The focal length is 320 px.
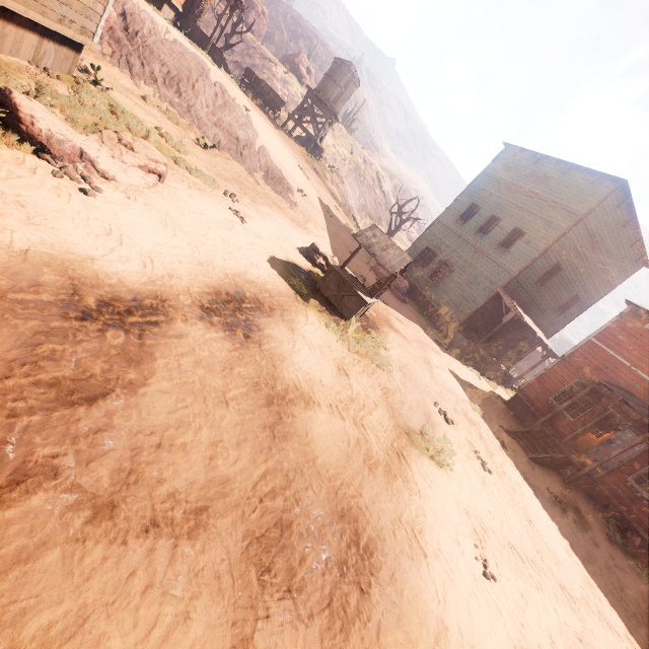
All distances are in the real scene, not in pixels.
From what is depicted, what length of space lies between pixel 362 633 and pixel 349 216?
2670 centimetres

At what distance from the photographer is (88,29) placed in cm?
768

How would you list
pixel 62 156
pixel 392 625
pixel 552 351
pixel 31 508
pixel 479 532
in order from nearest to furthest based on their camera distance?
pixel 31 508 < pixel 392 625 < pixel 62 156 < pixel 479 532 < pixel 552 351

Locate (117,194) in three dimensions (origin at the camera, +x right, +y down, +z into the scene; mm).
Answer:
(-3535, -2221, 5531)

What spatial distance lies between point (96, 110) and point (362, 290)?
7.64 m

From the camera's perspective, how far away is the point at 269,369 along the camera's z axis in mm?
4855

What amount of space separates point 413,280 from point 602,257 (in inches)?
416

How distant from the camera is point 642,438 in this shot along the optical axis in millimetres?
10781

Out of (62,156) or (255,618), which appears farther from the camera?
(62,156)

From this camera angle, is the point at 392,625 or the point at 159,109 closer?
the point at 392,625

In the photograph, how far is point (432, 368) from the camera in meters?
11.6

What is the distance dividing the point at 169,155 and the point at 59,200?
567 centimetres

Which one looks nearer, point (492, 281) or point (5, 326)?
point (5, 326)

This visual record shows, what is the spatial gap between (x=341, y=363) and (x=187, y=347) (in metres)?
3.49

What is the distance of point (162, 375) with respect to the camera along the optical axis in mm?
3451

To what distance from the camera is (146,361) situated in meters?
3.44

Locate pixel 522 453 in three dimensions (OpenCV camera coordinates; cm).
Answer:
(699, 456, 1145)

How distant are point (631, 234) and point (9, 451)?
25.5 metres

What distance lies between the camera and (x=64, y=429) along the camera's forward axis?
2.47 metres

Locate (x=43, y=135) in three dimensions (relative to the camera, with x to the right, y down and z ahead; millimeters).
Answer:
(-4041, -2716, 4660)

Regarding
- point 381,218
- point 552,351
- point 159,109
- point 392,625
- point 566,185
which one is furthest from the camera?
point 381,218

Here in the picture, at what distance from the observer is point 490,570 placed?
15.7 ft

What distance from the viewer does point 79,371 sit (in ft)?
9.41
